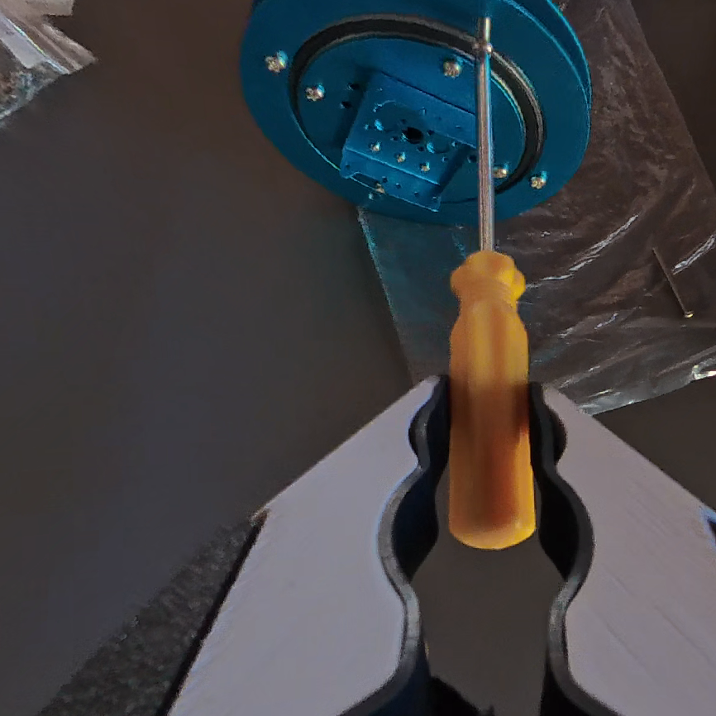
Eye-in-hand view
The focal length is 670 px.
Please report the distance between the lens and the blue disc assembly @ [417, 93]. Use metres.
0.223

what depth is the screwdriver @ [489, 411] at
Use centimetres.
13.5

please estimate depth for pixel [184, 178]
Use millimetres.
311

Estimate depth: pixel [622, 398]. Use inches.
10.7

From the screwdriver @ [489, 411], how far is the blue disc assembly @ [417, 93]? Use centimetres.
12.8

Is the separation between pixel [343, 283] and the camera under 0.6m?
Yes

